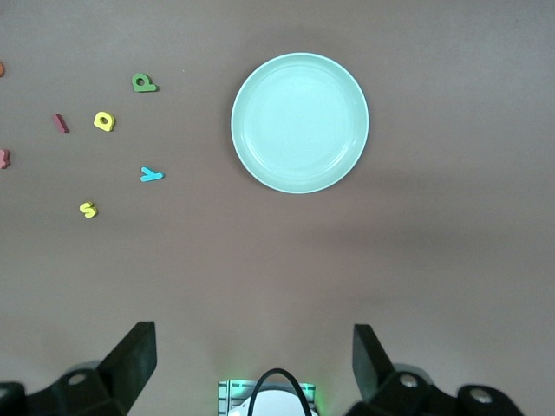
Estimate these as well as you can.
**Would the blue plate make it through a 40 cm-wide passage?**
Yes

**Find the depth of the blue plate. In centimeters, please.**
49.9 cm

